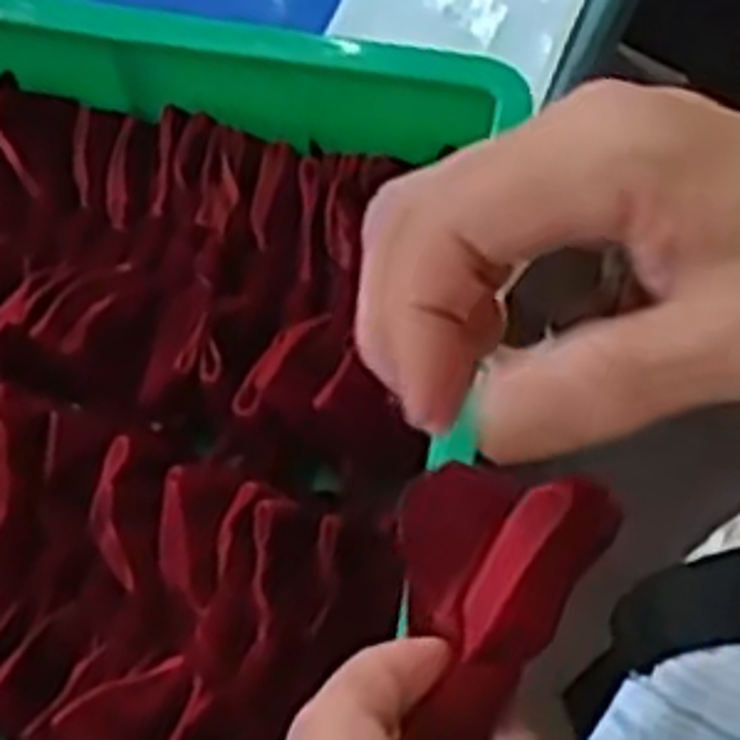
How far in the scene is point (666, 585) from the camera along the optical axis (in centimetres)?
38.2

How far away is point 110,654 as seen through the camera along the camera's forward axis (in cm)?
53.9

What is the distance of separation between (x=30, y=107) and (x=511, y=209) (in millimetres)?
396

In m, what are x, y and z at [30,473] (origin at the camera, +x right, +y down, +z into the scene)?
(-0.129, 0.039, 0.548)

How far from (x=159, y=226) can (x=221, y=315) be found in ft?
0.169

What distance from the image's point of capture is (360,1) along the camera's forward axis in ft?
2.226

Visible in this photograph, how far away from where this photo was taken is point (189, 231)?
0.593 metres

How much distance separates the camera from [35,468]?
55.0cm

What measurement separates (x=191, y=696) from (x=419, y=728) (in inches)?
9.31

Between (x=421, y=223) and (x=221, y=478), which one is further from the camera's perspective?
(x=221, y=478)

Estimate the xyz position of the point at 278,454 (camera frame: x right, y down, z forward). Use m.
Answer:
(-0.037, 0.034, 0.582)

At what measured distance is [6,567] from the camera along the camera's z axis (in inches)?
21.25

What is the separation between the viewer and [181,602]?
542 millimetres

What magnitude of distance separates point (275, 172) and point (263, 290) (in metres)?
0.049

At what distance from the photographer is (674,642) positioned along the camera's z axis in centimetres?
37.3

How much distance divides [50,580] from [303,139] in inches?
8.37

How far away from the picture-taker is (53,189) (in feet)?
1.993

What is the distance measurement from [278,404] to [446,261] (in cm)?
28.2

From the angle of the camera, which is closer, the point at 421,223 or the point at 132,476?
the point at 421,223

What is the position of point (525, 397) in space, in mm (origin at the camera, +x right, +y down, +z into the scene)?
(29, 5, 262)
